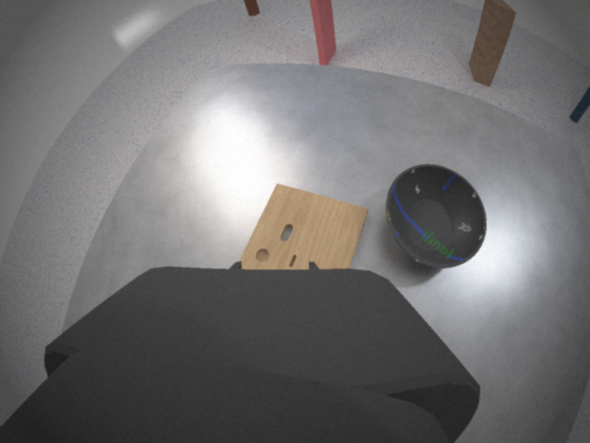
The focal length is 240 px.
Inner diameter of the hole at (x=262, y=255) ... 0.017 m
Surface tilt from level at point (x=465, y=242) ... 48 deg
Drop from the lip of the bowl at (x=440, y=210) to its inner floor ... 0.037 m
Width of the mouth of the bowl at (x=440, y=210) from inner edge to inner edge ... 0.122 m
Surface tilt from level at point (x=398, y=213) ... 41 deg
